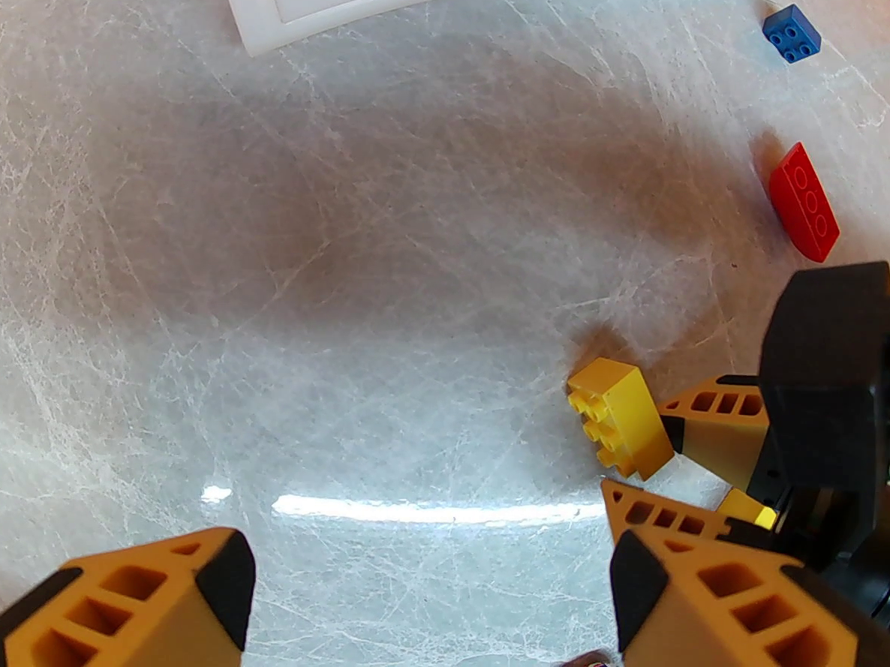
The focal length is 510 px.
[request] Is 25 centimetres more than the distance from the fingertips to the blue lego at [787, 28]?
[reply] no
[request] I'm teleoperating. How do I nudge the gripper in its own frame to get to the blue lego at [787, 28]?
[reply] right 24.8 centimetres; up 14.1 centimetres; forward 19.6 centimetres
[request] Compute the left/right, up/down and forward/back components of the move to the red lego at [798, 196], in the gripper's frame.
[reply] right 22.3 centimetres; up 3.7 centimetres; forward 14.7 centimetres
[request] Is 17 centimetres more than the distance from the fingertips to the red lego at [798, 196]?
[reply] no
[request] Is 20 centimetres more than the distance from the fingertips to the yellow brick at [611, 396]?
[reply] yes
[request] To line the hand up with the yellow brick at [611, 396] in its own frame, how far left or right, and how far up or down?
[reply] right 8.1 centimetres; down 3.2 centimetres
